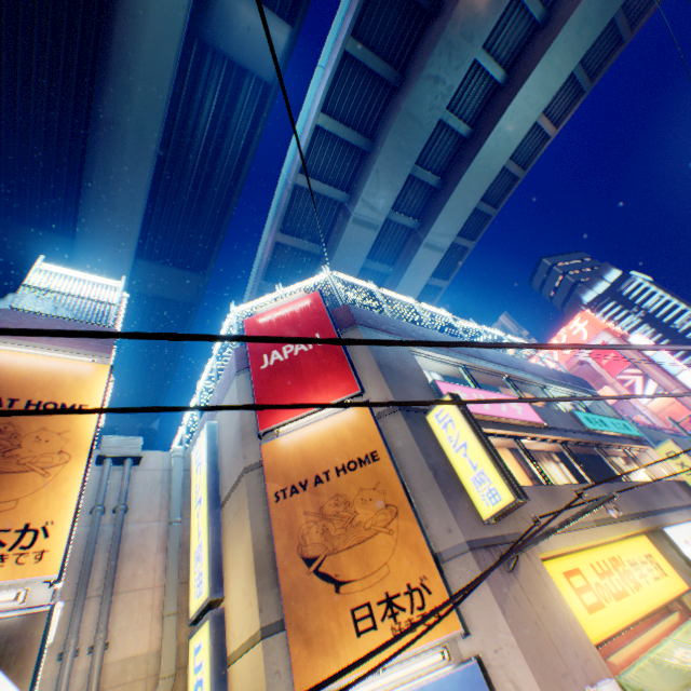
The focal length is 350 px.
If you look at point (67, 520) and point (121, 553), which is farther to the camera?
point (121, 553)

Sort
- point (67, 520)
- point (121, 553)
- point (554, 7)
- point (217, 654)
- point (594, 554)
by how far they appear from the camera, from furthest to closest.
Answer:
1. point (554, 7)
2. point (121, 553)
3. point (594, 554)
4. point (217, 654)
5. point (67, 520)

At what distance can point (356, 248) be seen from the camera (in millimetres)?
21375

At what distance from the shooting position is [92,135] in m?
15.1

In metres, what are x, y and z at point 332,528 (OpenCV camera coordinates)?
(-0.25, 3.39, 6.39)

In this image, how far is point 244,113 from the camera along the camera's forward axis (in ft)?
58.0

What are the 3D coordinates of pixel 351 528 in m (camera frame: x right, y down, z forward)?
(0.11, 3.34, 6.31)

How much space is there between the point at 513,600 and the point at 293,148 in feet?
70.4

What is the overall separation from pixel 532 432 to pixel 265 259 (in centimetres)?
1782

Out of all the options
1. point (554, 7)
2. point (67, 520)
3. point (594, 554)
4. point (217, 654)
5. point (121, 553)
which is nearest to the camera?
point (67, 520)

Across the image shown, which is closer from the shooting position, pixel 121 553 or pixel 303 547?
pixel 303 547

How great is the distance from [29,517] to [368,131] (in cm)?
2042

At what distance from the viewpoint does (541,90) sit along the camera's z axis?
59.8ft

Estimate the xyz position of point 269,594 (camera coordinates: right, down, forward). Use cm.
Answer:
(-135, 441, 612)

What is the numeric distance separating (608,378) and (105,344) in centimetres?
5595

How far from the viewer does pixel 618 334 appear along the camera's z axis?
165 ft

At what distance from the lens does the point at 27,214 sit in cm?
1753

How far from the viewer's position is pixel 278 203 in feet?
68.5

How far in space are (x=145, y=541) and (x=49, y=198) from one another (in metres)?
18.0

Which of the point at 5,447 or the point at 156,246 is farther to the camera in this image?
the point at 156,246

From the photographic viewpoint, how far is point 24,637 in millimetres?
4383

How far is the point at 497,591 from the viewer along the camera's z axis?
5.50m

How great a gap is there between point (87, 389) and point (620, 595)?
11.9 meters
